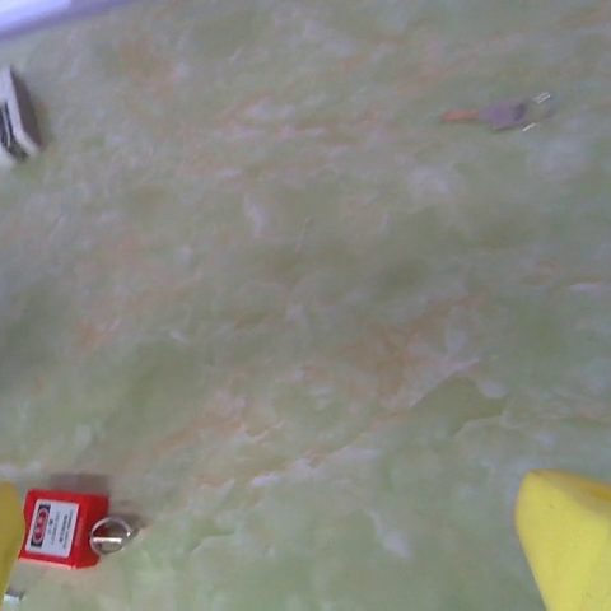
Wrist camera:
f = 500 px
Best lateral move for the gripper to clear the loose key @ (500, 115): left.
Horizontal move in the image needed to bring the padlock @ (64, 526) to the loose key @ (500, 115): right.
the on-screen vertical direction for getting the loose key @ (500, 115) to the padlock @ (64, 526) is down
